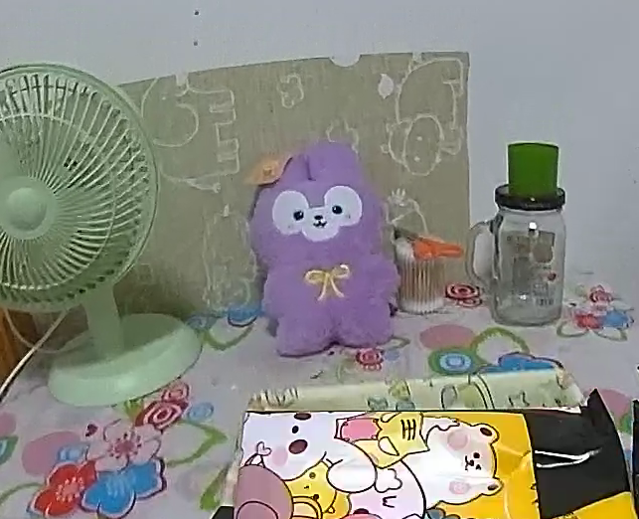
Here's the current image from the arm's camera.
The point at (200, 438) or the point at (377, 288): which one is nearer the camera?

point at (200, 438)

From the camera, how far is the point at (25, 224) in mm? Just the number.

444

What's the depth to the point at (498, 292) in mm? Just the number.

616

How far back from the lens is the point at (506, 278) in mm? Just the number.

601

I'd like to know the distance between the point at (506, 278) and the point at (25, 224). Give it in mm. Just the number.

453

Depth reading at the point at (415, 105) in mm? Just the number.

666

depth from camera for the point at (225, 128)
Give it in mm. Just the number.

663

